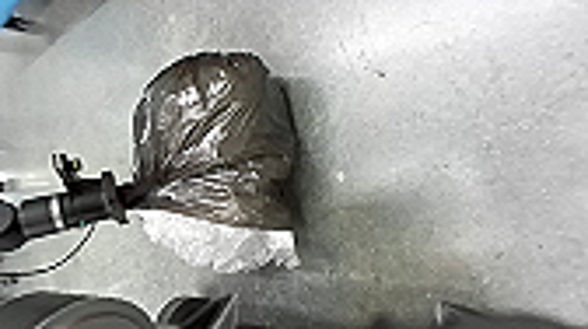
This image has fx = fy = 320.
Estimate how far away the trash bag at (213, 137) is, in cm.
45.5
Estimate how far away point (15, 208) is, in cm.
48.2
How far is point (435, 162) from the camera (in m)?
0.447
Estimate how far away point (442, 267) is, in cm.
45.1
